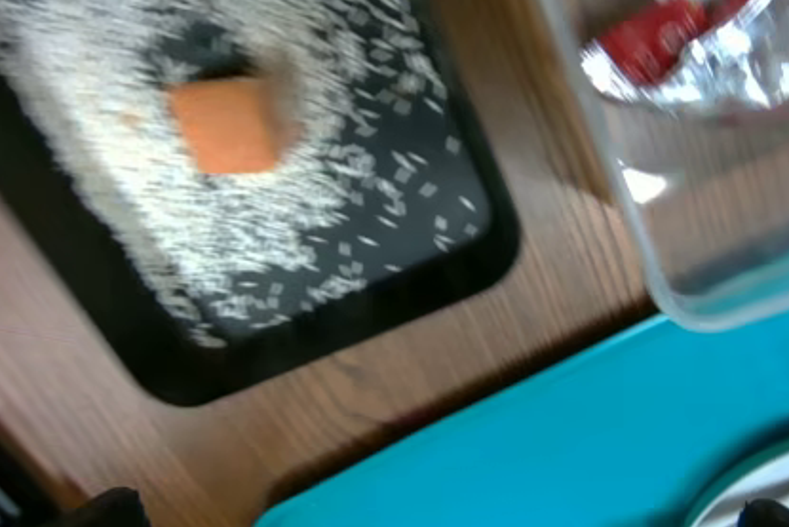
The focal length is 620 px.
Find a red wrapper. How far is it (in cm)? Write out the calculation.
Location: (645, 42)
Opposite edges: (639, 12), (678, 59)
Size in pixels = sqrt((678 - 639)**2 + (59 - 12)**2) = 61 px
Real size ~ 2.2 cm
Distance from the camera = focal length * real size / size in pixels = 620 * 2.2 / 61 = 22.4 cm
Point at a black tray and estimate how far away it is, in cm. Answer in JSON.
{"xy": [185, 371], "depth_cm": 29.9}
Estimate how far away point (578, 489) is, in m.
0.35
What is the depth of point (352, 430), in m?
0.34
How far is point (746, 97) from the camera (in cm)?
23.3
